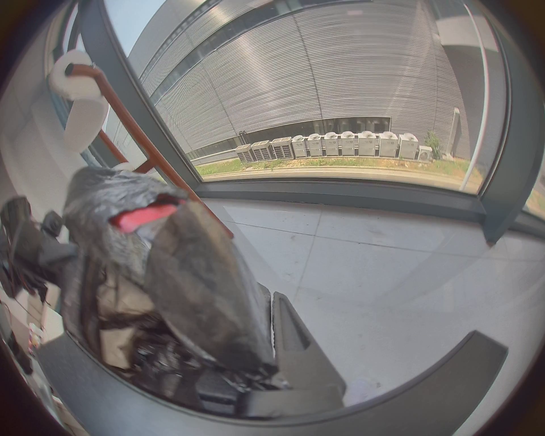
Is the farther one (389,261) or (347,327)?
(389,261)

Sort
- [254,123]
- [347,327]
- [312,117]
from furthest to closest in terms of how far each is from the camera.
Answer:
[254,123] > [312,117] > [347,327]

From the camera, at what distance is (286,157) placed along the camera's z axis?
53.7cm

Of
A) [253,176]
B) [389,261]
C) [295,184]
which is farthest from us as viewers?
[253,176]

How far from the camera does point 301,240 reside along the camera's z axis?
468 mm

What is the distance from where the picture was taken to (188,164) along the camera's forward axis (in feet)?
2.613

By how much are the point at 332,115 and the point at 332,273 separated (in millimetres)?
449

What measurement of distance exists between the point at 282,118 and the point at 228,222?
0.463 meters

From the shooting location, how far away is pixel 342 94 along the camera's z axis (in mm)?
300

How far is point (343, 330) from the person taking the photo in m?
0.270

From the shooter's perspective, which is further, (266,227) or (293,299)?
(266,227)

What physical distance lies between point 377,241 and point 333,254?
0.142 m

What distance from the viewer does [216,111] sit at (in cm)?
48.5

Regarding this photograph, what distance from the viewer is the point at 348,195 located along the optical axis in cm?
44.9

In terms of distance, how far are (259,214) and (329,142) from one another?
1.247 ft

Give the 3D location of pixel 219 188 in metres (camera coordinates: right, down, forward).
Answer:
(-0.286, -0.162, 0.768)

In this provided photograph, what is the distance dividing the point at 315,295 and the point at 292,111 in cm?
53.7

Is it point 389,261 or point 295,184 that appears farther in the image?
point 295,184

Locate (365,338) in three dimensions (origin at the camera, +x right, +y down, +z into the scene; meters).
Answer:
(0.212, 0.272, 0.239)

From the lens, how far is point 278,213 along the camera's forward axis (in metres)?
0.576

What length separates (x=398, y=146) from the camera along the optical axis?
1.069 ft

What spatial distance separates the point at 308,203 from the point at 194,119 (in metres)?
0.627

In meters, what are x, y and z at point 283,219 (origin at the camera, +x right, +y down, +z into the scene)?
(0.045, 0.005, 0.548)
